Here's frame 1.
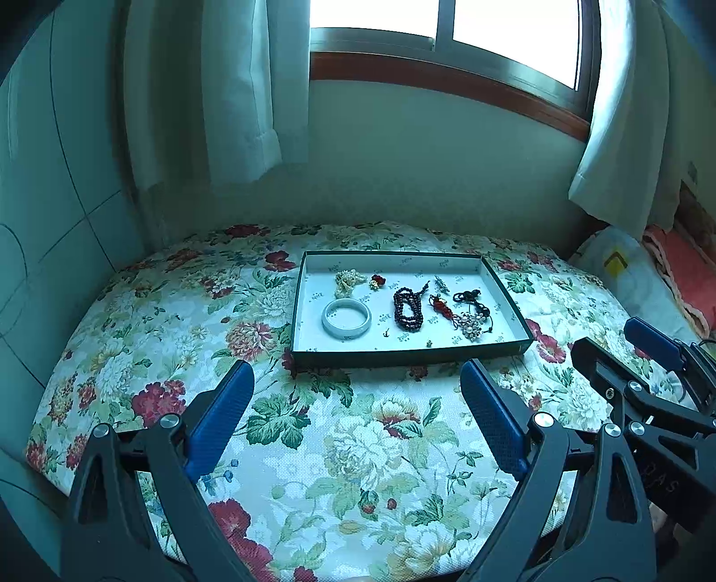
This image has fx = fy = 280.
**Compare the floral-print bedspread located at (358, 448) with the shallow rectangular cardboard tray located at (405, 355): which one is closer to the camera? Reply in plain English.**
Between the shallow rectangular cardboard tray located at (405, 355) and the floral-print bedspread located at (358, 448), the nearer to the camera turns out to be the floral-print bedspread.

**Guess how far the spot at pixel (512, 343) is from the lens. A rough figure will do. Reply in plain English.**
The camera is separated from the spot at pixel (512, 343) by 0.33 meters.

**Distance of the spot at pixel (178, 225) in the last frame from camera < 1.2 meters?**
Yes

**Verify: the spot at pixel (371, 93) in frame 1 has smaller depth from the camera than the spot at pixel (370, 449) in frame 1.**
No

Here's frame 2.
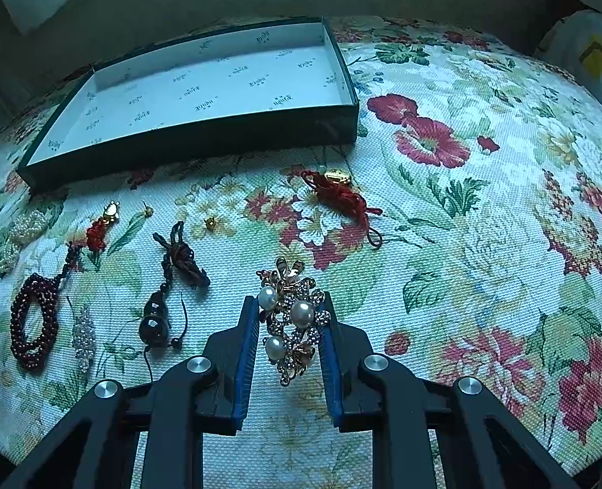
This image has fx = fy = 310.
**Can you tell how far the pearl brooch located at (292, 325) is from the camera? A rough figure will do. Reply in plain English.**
In this image, the depth of the pearl brooch located at (292, 325) is roughly 0.12 meters.

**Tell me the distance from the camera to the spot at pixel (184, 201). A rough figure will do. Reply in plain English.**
From the viewpoint of this photo, the spot at pixel (184, 201) is 0.21 meters away.

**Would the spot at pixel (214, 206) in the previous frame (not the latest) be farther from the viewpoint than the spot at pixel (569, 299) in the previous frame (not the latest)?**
Yes

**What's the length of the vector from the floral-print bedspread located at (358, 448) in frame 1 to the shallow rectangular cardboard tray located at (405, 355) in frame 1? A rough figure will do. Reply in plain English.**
Measured point to point, the floral-print bedspread located at (358, 448) in frame 1 and the shallow rectangular cardboard tray located at (405, 355) in frame 1 are 0.12 meters apart.

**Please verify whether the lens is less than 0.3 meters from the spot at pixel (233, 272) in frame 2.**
Yes

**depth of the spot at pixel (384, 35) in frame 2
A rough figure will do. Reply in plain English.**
The depth of the spot at pixel (384, 35) in frame 2 is 0.38 meters.

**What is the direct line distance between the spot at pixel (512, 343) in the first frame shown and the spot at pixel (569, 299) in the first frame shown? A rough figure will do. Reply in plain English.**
The estimated distance from the spot at pixel (569, 299) in the first frame shown to the spot at pixel (512, 343) in the first frame shown is 0.28 meters.

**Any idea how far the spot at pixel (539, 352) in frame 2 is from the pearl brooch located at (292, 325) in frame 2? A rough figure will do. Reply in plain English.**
From the spot at pixel (539, 352) in frame 2 to the pearl brooch located at (292, 325) in frame 2 it is 0.14 meters.

